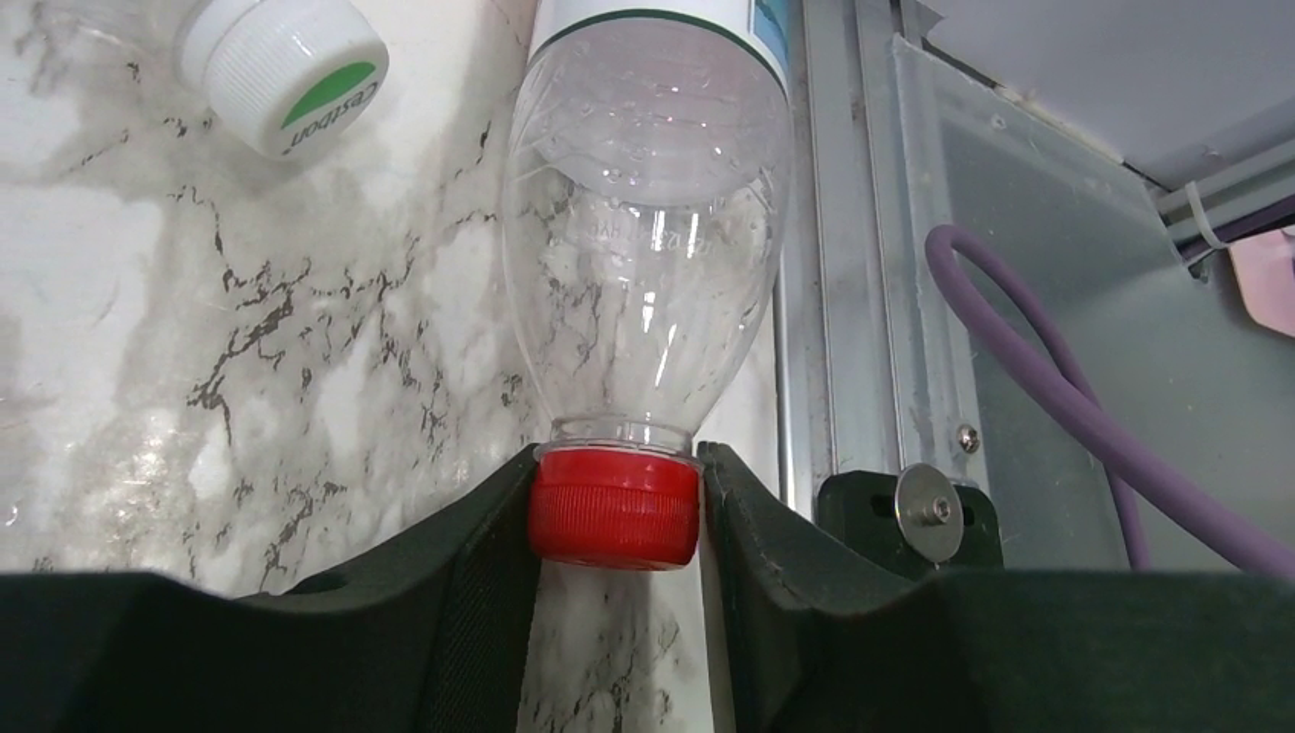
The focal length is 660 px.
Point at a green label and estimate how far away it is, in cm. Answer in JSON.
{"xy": [348, 77], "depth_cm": 12.1}
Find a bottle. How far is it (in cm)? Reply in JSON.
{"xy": [649, 145], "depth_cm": 12.5}
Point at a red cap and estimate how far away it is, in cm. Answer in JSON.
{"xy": [613, 497], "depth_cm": 11.6}
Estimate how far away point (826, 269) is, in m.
0.222
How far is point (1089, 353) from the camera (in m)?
0.288
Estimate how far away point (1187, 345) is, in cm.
33.8
